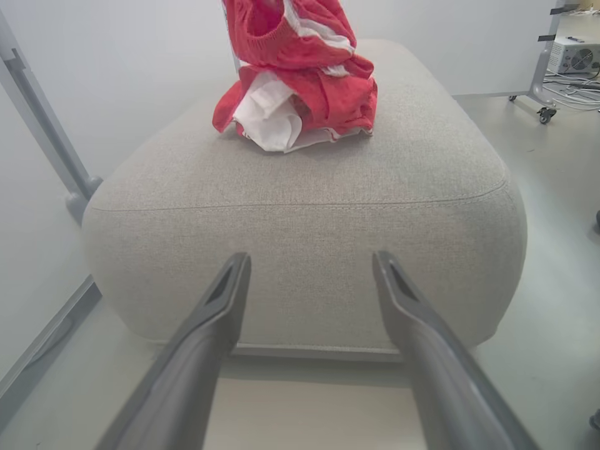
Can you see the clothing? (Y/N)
Y

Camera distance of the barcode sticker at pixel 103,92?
I don't see a barcode sticker.

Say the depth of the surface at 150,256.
36.5 cm from the camera.

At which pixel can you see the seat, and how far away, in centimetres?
304,207, 32.1 cm

